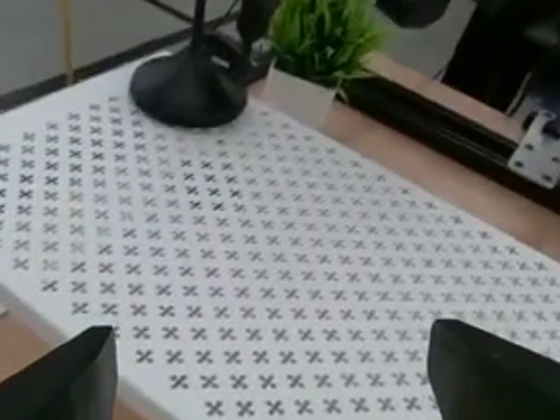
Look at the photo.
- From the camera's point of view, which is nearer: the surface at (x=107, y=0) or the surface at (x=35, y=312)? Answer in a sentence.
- In the comparison between the surface at (x=107, y=0) and the surface at (x=35, y=312), the closer to the camera is the surface at (x=35, y=312).
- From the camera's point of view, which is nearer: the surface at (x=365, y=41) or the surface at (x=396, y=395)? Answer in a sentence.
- In the comparison between the surface at (x=365, y=41) and the surface at (x=396, y=395), the closer to the camera is the surface at (x=396, y=395).
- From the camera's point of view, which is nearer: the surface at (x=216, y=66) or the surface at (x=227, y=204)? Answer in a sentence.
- In the comparison between the surface at (x=216, y=66) and the surface at (x=227, y=204), the closer to the camera is the surface at (x=227, y=204).
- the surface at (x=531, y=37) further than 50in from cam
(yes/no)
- no
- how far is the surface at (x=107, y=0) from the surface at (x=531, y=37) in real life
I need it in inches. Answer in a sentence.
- The distance of the surface at (x=531, y=37) from the surface at (x=107, y=0) is about 91.2in.
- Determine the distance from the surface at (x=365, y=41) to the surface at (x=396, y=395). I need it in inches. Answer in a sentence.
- The real-world distance between the surface at (x=365, y=41) and the surface at (x=396, y=395) is approximately 16.0in.
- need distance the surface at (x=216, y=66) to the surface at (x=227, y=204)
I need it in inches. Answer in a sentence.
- As the crow flies, the surface at (x=216, y=66) to the surface at (x=227, y=204) is 3.8in.
